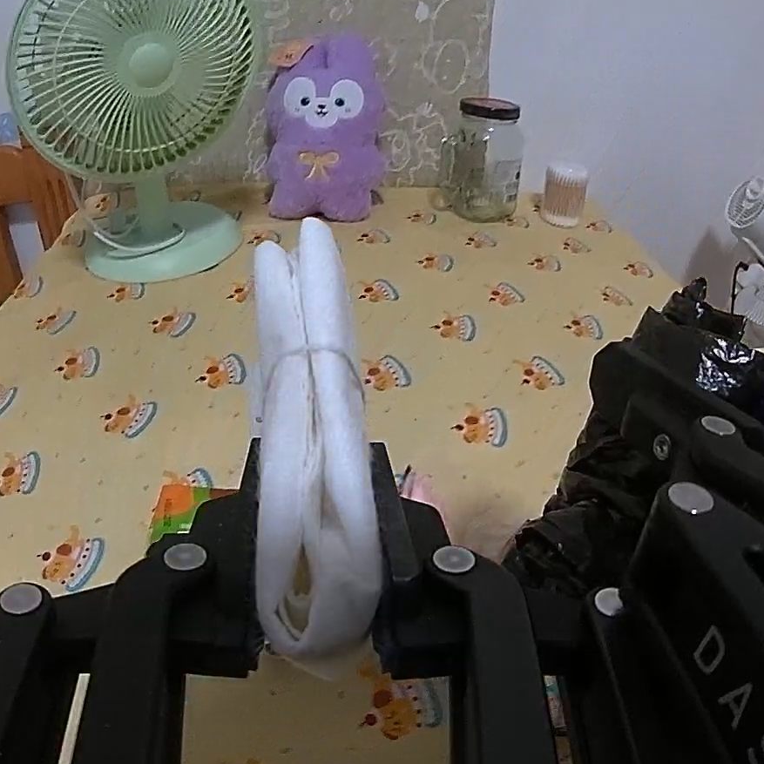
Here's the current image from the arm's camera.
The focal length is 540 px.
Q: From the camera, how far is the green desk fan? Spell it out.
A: fourteen inches
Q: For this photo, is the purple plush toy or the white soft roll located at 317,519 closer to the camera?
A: the white soft roll
